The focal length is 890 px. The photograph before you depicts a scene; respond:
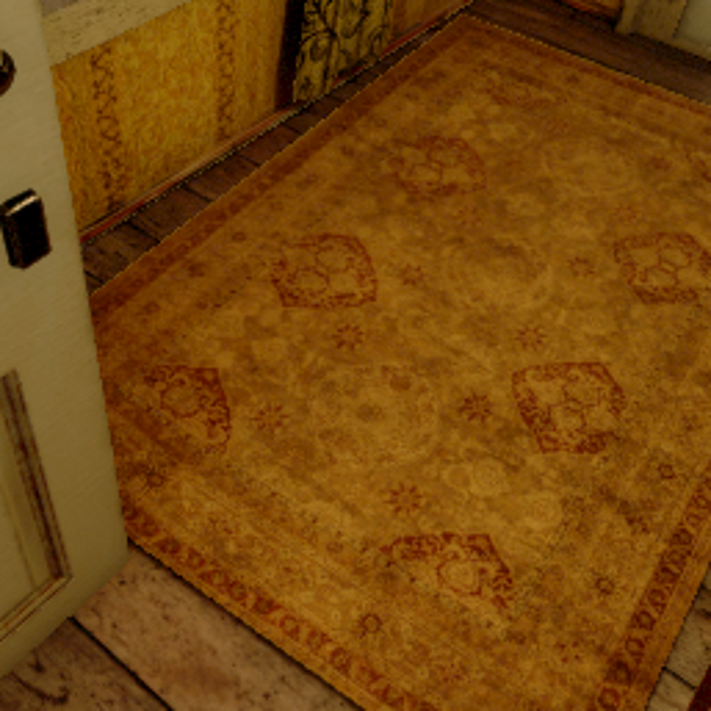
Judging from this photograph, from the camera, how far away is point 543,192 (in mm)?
2908

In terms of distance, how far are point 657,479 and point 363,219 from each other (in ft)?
3.73

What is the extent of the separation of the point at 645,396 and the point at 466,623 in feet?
2.77

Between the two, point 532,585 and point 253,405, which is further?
point 253,405

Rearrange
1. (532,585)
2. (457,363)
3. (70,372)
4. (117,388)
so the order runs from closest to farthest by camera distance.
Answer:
(70,372) → (532,585) → (117,388) → (457,363)

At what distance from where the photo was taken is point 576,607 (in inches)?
75.6

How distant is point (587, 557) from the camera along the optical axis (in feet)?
6.58

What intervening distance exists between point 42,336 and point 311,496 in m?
0.93

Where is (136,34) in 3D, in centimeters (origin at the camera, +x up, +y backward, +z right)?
(84, -228, -58)

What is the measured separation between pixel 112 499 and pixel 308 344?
0.83 metres

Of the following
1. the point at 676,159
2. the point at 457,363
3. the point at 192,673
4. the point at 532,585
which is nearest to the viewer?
the point at 192,673

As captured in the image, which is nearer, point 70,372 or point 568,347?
point 70,372

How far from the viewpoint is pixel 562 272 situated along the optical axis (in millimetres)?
2650

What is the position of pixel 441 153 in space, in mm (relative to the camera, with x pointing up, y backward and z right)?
(677, -2998, 277)

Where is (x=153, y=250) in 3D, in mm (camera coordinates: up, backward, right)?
(305, -2530, -592)

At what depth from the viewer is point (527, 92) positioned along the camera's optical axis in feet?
10.9

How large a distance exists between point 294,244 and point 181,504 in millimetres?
944

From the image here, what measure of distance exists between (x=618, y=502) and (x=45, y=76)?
162 cm

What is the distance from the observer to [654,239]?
280cm

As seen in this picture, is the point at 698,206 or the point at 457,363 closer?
the point at 457,363

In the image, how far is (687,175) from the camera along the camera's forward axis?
3.05 m

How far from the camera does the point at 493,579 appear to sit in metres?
1.94

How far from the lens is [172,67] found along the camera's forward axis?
246 centimetres
